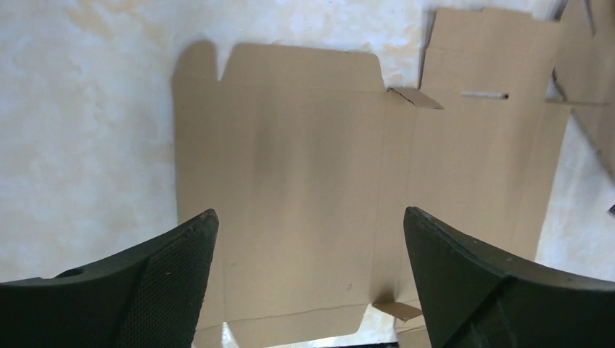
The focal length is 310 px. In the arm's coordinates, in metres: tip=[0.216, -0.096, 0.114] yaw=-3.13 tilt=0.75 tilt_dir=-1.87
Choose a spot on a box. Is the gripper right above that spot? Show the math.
Box: at (315, 148)
Going straight down, the gripper lands at: (277, 177)
Offset right in the picture ≈ 0.031 m
Offset up in the picture ≈ 0.022 m
Picture right, in the arm's axes = (cos(yaw), sin(yaw)) = (cos(-3.13), sin(-3.13)) = (-1.000, -0.012)
Picture up, in the arm's axes = (-sin(yaw), cos(yaw)) = (0.012, -1.000)
Move = offset right × picture right + offset up × picture up = 0.031 × (-1.000, -0.012) + 0.022 × (0.012, -1.000) = (-0.031, -0.022) m
Target = tip + move = (0.216, -0.096) + (-0.031, -0.022) = (0.185, -0.118) m
Distance to move = √((-0.031)² + (-0.022)²) = 0.038 m
Lined up (within 0.02 m)? 0.038 ≥ 0.02, so no
